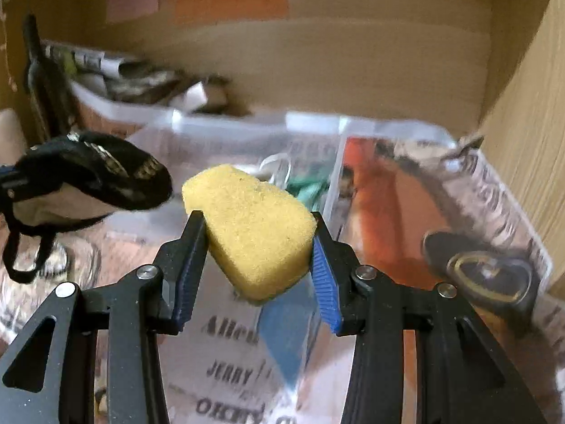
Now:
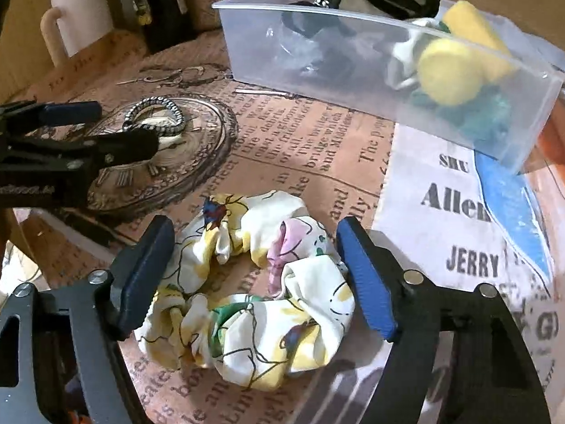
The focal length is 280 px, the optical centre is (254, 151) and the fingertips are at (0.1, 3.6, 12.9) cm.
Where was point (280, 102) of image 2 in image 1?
[131, 245]
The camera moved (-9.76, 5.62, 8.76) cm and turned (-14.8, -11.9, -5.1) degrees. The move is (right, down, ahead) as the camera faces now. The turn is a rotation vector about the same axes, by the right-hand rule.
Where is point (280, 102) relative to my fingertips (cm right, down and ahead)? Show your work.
Match in image 1: (131, 245)
Lens distortion: too large to triangulate
Depth ≈ 21.6 cm
Right of the camera = (x - centre x) · depth / focal length = (280 - 254) · 21.6 / 280 = 2.0 cm
Down from the camera = (y - centre y) · depth / focal length = (102 - 151) · 21.6 / 280 = -3.8 cm
From the fingertips = (right, down, depth) - fingertips = (2.0, -3.8, 21.6) - (0.1, 3.6, 12.9) = (1.9, -7.4, 8.7) cm
Between the fingers? no
